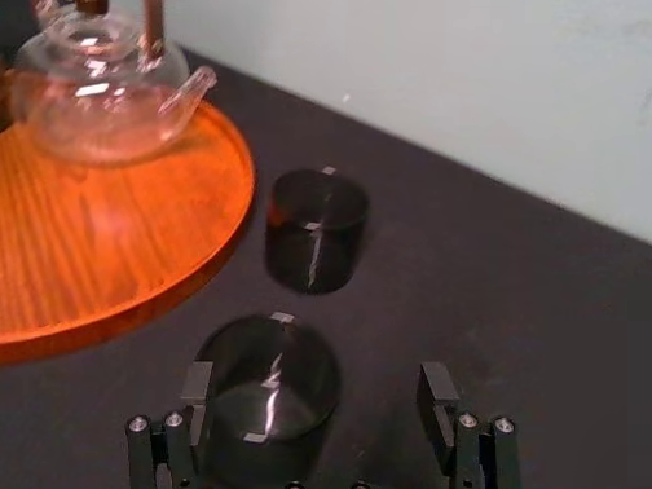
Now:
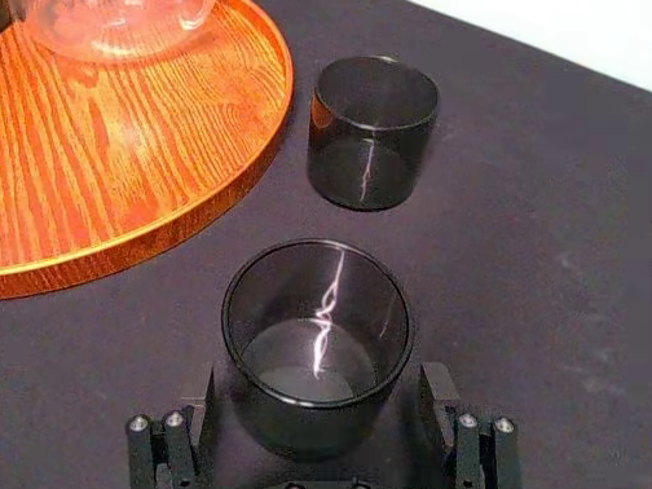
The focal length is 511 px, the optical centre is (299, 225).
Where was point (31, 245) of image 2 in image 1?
[27, 316]
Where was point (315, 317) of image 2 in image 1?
[266, 382]
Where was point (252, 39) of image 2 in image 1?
[220, 147]
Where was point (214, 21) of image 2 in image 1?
[188, 130]
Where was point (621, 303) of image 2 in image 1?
[513, 369]
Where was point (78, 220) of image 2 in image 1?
[69, 296]
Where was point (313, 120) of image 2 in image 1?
[270, 218]
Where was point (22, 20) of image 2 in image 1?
[24, 124]
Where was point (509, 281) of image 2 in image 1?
[425, 351]
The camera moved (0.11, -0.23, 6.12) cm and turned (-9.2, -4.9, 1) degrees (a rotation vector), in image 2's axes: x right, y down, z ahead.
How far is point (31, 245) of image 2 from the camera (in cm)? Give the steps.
Match in image 1: (27, 316)
Lens distortion: small
Corrected for the turn = (27, 316) rotated by (9.2, 4.9, -1) degrees = (85, 235)
Shift in x = 85 - 31 = 54 px
Pixels from centre = 85 - 299 = -214 px
Depth = (focal length × move right - pixels from centre × move ahead) / shift = (511 × 0.11 - (-214) × 6.12) / 54 = (56.21 - (-1309.68)) / 54 = 1365.89 / 54 = 25.3 cm
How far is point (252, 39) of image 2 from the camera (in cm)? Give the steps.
Match in image 1: (220, 147)
Lens distortion: small
Corrected for the turn = (220, 147) rotated by (9.2, 4.9, -1) degrees = (260, 62)
Shift in y = 62 - 39 = 23 px
Pixels from centre = 62 - 225 = -163 px
Depth = (focal length × move down - pixels from centre × move ahead) / shift = (511 × (-0.23) - (-163) × 6.12) / 23 = (-117.53 - (-997.56)) / 23 = 880.03 / 23 = 38.3 cm
